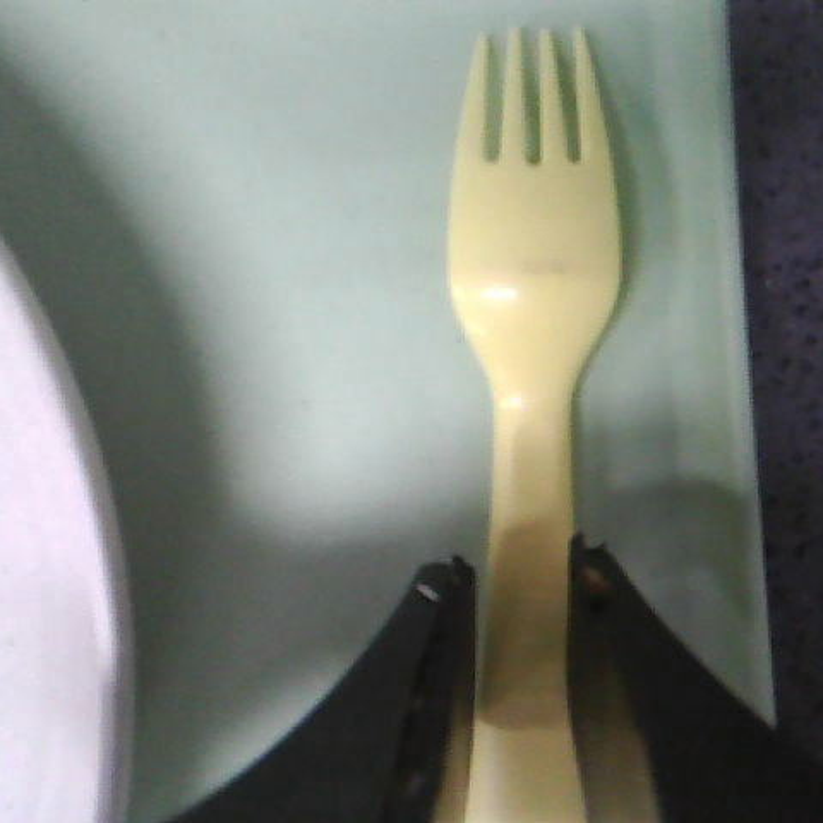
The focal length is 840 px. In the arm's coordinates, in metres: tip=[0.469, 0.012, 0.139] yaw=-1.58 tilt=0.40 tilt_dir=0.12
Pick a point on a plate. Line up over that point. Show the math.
Plate: at (216, 179)
Spot straight below the gripper: (526, 611)
Offset right in the picture ≈ -0.049 m
Offset up in the picture ≈ 0.069 m
Picture right, in the arm's axes = (cos(yaw), sin(yaw)) = (cos(-1.58), sin(-1.58)) = (-0.009, -1.000)
Picture up, in the arm's axes = (-sin(yaw), cos(yaw)) = (1.000, -0.009)
Move = offset right * picture right + offset up * picture up = -0.049 * (-0.009, -1.000) + 0.069 * (1.000, -0.009) = (0.069, 0.048) m
Target = tip + move = (0.469, 0.012) + (0.069, 0.048) = (0.538, 0.060) m
Length of the move = sqrt(0.069^2 + 0.048^2) = 0.084 m
Already lined up (within 0.02 m)? 0.084 >= 0.02, so no
